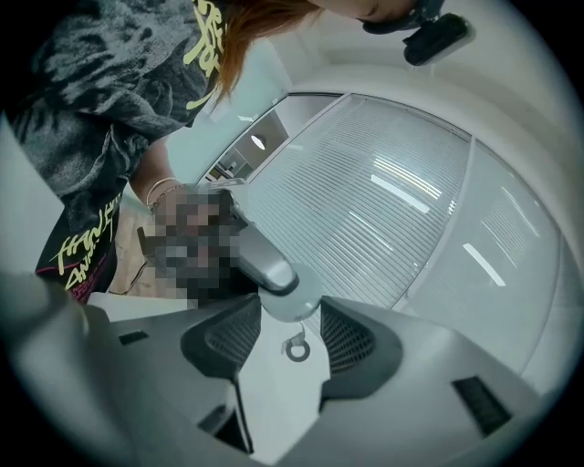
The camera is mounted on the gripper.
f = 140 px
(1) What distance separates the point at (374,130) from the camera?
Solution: Looking through the camera, the point at (374,130) is about 70.8 centimeters away.
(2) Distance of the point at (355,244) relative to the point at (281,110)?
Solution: distance from the point at (281,110) to the point at (355,244) is roughly 199.7 centimeters
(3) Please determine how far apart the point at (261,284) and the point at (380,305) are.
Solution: distance from the point at (261,284) to the point at (380,305) is roughly 56.1 centimeters
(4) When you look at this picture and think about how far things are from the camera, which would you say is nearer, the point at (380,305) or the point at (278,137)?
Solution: In the comparison between the point at (380,305) and the point at (278,137), the closer to the camera is the point at (380,305).
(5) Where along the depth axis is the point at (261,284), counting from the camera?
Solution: The estimated depth of the point at (261,284) from the camera is 9.9 centimeters.
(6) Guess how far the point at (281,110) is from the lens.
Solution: From where the picture was taken, the point at (281,110) is about 152.1 centimeters away.
